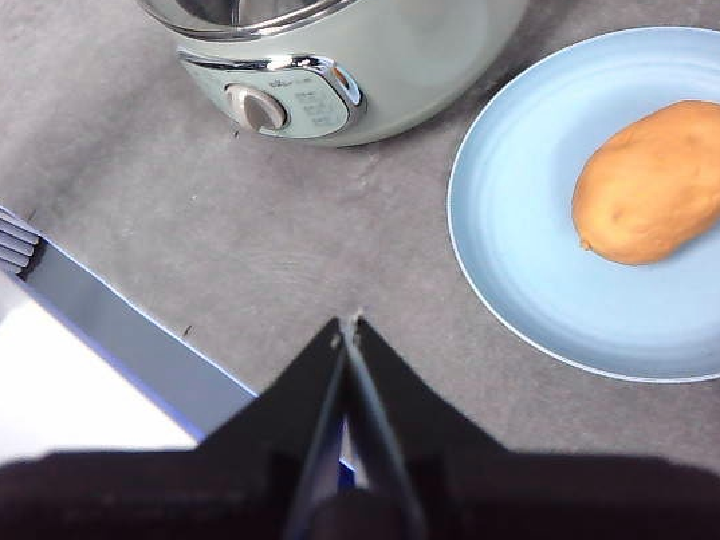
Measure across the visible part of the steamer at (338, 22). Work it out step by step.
True span ≈ 21.6 cm
Edge pixels: (158, 22), (519, 22)
Span in pixels = 519 - 158 = 361 px
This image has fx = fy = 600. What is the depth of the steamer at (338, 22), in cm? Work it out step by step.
Distance from the camera = focal length × true span / span in pixels = 600 × 21.6 / 361 = 35.9 cm
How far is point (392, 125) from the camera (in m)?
0.378
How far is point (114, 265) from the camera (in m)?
0.478
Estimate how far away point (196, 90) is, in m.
0.520
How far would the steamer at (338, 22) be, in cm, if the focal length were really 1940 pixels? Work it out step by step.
Distance from the camera = focal length × true span / span in pixels = 1940 × 21.6 / 361 = 116.1 cm
